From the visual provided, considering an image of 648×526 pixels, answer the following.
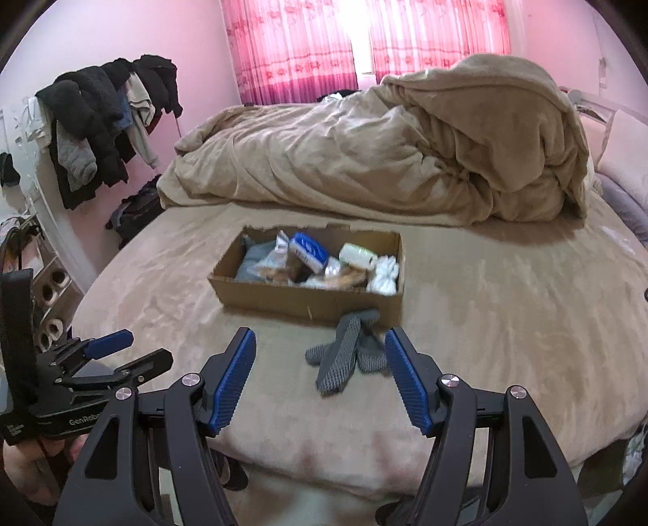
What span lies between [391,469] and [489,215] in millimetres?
497

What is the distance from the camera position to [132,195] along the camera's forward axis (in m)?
1.42

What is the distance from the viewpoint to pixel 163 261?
0.48 m

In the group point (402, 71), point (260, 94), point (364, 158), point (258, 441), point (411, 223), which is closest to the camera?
point (258, 441)

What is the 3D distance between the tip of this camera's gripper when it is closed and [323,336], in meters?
0.19

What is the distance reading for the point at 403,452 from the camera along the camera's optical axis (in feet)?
0.64

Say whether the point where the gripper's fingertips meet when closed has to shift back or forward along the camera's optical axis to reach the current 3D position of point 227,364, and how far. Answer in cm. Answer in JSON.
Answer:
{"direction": "back", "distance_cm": 4.2}

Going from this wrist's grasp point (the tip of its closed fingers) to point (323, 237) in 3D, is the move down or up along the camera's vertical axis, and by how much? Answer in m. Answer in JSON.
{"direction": "up", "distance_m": 0.079}

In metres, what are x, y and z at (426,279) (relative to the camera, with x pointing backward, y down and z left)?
(-0.362, 0.022, -0.164)

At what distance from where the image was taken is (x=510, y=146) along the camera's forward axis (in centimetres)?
29.9

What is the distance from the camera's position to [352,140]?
455 mm

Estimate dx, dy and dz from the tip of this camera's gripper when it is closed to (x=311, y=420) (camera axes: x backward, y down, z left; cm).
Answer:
(-10.6, 13.3, 1.1)

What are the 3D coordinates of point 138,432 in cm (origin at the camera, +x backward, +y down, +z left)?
(-5.0, 5.4, 5.8)

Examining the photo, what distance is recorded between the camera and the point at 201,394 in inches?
2.81

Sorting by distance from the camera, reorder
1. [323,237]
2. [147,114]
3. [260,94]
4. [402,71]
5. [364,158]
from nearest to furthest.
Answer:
[323,237]
[364,158]
[147,114]
[402,71]
[260,94]

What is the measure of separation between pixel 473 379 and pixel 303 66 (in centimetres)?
292.6

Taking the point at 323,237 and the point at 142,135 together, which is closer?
the point at 323,237

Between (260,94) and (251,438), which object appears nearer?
(251,438)

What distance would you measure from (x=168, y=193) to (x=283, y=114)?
1.511 feet

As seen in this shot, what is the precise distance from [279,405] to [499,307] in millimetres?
327

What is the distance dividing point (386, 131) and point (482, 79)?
0.22 m

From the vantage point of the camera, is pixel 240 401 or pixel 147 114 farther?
pixel 147 114

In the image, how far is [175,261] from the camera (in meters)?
0.47

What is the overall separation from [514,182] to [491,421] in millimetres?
493

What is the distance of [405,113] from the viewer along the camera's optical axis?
426 mm

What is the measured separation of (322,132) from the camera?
0.51m

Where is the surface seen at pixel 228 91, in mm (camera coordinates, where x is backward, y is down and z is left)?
(-2219, -1994, 1050)
